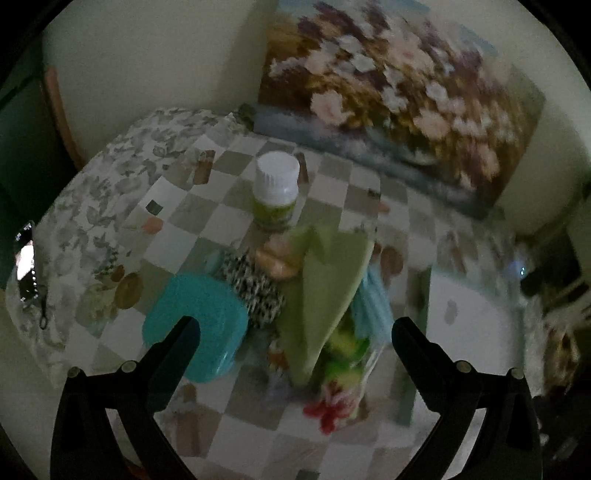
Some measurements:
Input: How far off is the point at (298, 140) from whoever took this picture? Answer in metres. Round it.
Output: The depth is 0.44 metres.
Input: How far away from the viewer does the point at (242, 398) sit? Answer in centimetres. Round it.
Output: Somewhere near 21 centimetres.
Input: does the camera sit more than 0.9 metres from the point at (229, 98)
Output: nope
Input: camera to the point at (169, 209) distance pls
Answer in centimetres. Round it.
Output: It's roughly 31 centimetres from the lens.
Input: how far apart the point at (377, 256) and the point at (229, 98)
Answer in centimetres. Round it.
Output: Roughly 53 centimetres.
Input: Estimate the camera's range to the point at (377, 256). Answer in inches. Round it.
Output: Estimated at 13 inches.
